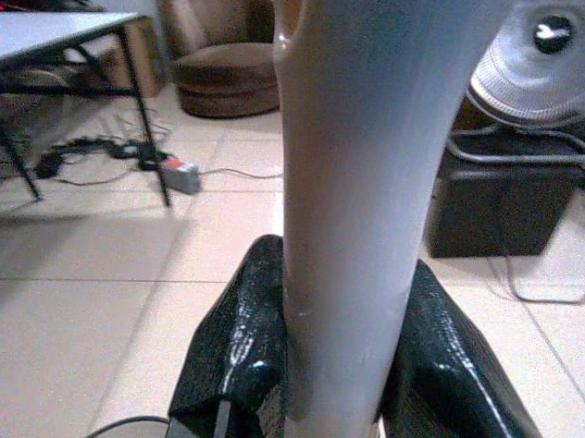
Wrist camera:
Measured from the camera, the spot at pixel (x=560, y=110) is 97 cm away.
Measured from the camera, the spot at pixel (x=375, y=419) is 9 cm away.
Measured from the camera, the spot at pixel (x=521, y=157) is 100 cm away.
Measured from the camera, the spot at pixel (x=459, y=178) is 97 cm away.
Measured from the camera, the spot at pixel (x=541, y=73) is 94 cm away.
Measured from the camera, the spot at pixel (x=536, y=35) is 92 cm away.
